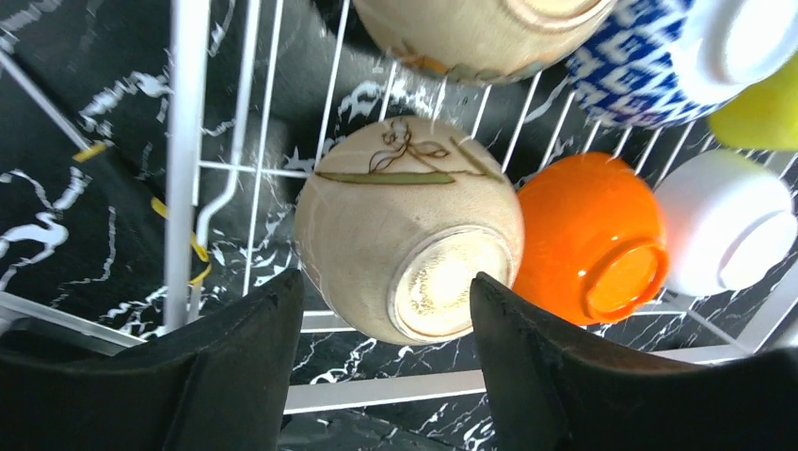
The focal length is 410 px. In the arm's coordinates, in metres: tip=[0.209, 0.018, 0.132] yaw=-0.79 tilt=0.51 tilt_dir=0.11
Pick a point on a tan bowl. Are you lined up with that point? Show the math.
Tan bowl: pixel (408, 225)
Where the gripper would land: (382, 273)
Gap right in the picture ≈ 0.011 m
Gap up in the picture ≈ 0.016 m
Picture right, in the arm's axes = (cos(yaw), sin(yaw)) = (cos(-0.79), sin(-0.79)) = (0.704, -0.710)
Picture up, in the arm's axes = (-sin(yaw), cos(yaw)) = (0.710, 0.704)
Move = gap right × picture right + gap up × picture up = 0.011 × (0.704, -0.710) + 0.016 × (0.710, 0.704) = (0.019, 0.003) m
New position = tip + move = (0.209, 0.018) + (0.019, 0.003) = (0.228, 0.021) m
Length of the move = √(0.019² + 0.003²) = 0.019 m
Lined up (within 0.02 m)? 0.019 < 0.02, so yes
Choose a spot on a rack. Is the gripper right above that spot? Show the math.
Rack: pixel (356, 394)
Where the gripper would land: (382, 273)
Gap right in the picture ≈ -0.010 m
Gap up in the picture ≈ -0.077 m
Picture right, in the arm's axes = (cos(yaw), sin(yaw)) = (cos(-0.79), sin(-0.79)) = (0.704, -0.710)
Picture up, in the arm's axes = (-sin(yaw), cos(yaw)) = (0.710, 0.704)
Move = gap right × picture right + gap up × picture up = -0.010 × (0.704, -0.710) + (-0.077) × (0.710, 0.704) = (-0.062, -0.047) m
New position = tip + move = (0.209, 0.018) + (-0.062, -0.047) = (0.147, -0.029) m
Length of the move = √((-0.062)² + (-0.047)²) = 0.078 m
Lined up (within 0.02 m)? 0.078 ≥ 0.02, so no
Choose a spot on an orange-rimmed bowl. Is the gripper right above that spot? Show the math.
Orange-rimmed bowl: pixel (594, 263)
Where the gripper would land: (382, 273)
Gap right in the picture ≈ 0.123 m
Gap up in the picture ≈ -0.032 m (measured in the arm's xy plane; from this camera angle, the point appears above the landing spot)
Picture right, in the arm's axes = (cos(yaw), sin(yaw)) = (cos(-0.79), sin(-0.79)) = (0.704, -0.710)
Picture up, in the arm's axes = (-sin(yaw), cos(yaw)) = (0.710, 0.704)
Move = gap right × picture right + gap up × picture up = 0.123 × (0.704, -0.710) + (-0.032) × (0.710, 0.704) = (0.064, -0.110) m
New position = tip + move = (0.209, 0.018) + (0.064, -0.110) = (0.273, -0.092) m
Length of the move = √(0.064² + (-0.110)²) = 0.127 m
Lined up (within 0.02 m)? 0.127 ≥ 0.02, so no
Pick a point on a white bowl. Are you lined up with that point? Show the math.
White bowl: pixel (724, 199)
Where the gripper would land: (382, 273)
Gap right in the picture ≈ 0.236 m
Gap up in the picture ≈ -0.017 m (measured in the arm's xy plane; from this camera angle, the point appears above the landing spot)
Picture right, in the arm's axes = (cos(yaw), sin(yaw)) = (cos(-0.79), sin(-0.79)) = (0.704, -0.710)
Picture up, in the arm's axes = (-sin(yaw), cos(yaw)) = (0.710, 0.704)
Move = gap right × picture right + gap up × picture up = 0.236 × (0.704, -0.710) + (-0.017) × (0.710, 0.704) = (0.154, -0.180) m
New position = tip + move = (0.209, 0.018) + (0.154, -0.180) = (0.363, -0.162) m
Length of the move = √(0.154² + (-0.180)²) = 0.237 m
Lined up (within 0.02 m)? 0.237 ≥ 0.02, so no
